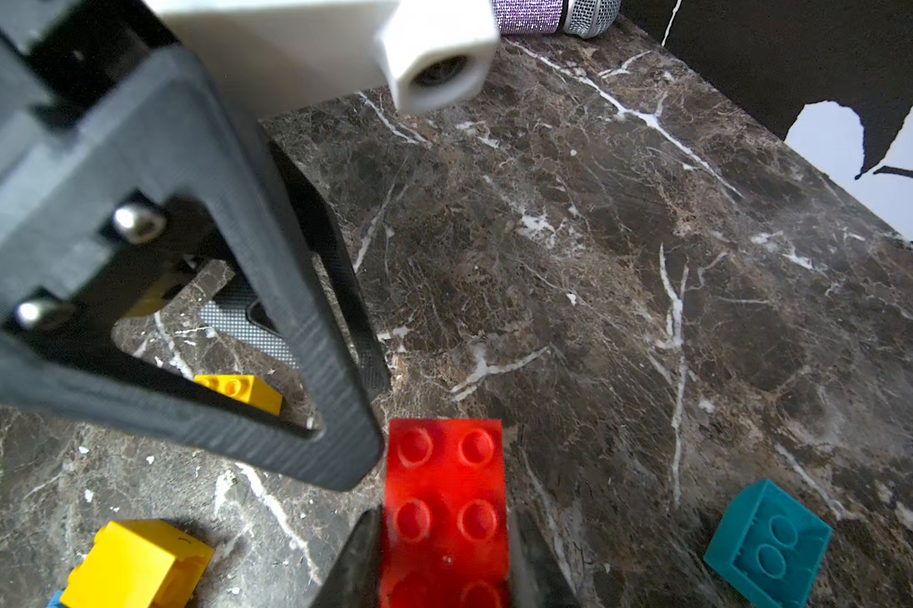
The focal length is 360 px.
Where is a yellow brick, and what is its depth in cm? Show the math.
Location: (132, 583)
Edges: (90, 552), (186, 604)
Size in pixels = √((186 - 90)² + (604 - 552)²) = 109 px
Real size ≈ 4.8 cm
Distance = focal length · real size / size in pixels = 360 · 4.8 / 109 = 15.9 cm
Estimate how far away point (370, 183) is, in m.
0.294
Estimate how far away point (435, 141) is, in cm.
31.4
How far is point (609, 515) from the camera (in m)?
0.197
